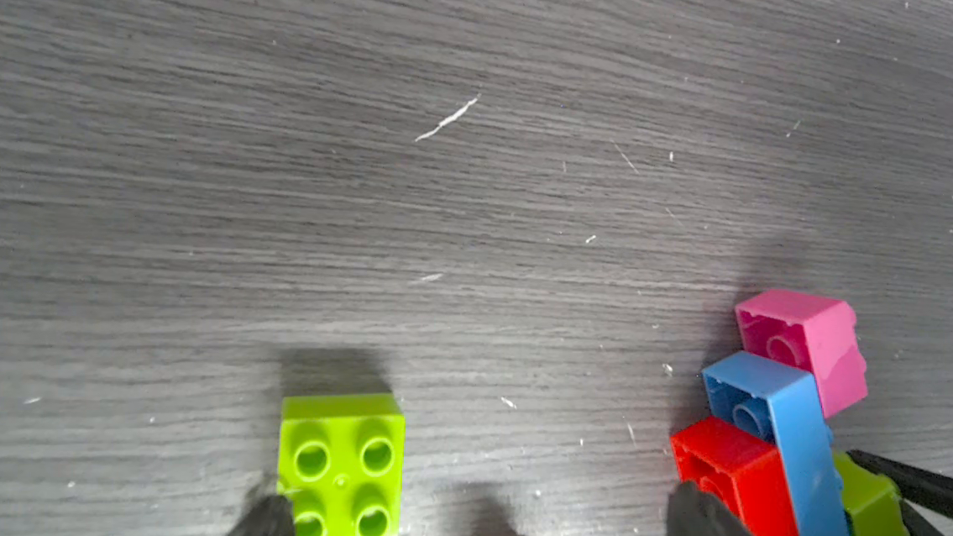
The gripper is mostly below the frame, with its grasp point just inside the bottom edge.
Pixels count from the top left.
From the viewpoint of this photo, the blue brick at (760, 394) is 17.6 cm away.
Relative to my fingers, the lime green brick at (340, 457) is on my left.
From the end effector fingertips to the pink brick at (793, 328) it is 13.7 cm.
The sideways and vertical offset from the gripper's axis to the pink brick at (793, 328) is 10.4 cm to the right and 2.6 cm down.
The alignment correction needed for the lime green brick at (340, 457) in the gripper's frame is 3.3 cm to the left and 2.6 cm down.
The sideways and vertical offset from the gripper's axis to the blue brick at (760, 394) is 9.0 cm to the right and 3.9 cm down.
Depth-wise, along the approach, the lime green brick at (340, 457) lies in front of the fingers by 3.7 cm.
